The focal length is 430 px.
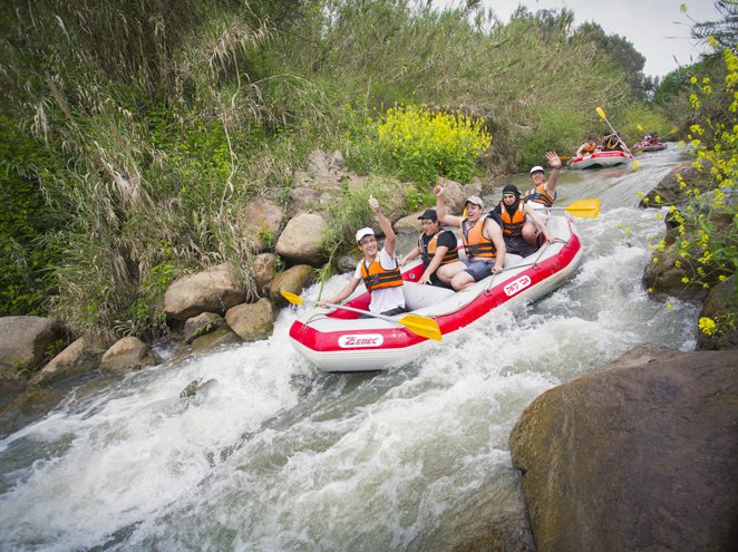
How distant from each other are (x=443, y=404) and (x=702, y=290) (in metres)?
2.54

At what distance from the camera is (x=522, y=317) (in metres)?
4.17

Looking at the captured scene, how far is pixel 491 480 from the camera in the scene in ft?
7.30

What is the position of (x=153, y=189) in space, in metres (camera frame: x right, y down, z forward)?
(-2.74, -1.10, 5.45)

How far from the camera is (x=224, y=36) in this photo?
654cm

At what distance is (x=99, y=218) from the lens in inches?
202

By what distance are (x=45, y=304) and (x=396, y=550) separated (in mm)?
5272

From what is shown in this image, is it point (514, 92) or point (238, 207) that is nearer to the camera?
point (238, 207)

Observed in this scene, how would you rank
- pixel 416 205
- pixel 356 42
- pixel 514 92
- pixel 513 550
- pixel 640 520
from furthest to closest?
pixel 514 92 > pixel 356 42 > pixel 416 205 > pixel 513 550 > pixel 640 520

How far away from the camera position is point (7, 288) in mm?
5203

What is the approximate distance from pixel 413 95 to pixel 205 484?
32.5 ft

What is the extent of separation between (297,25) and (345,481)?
894 cm

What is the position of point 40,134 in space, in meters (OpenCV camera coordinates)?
(-4.07, -1.76, 5.32)

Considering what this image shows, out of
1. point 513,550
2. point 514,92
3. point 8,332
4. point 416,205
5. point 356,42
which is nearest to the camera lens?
point 513,550

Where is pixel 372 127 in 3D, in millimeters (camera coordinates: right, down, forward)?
(71, -2702, 7812)

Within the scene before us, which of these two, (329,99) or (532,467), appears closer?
(532,467)

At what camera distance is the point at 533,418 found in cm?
214

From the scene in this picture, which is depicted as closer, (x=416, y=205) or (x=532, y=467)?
(x=532, y=467)

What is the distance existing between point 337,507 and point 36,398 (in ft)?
11.9

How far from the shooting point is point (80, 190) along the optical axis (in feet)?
17.2

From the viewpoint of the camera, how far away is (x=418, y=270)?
475 centimetres

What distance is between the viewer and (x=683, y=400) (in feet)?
5.40

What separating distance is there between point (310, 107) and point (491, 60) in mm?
6907
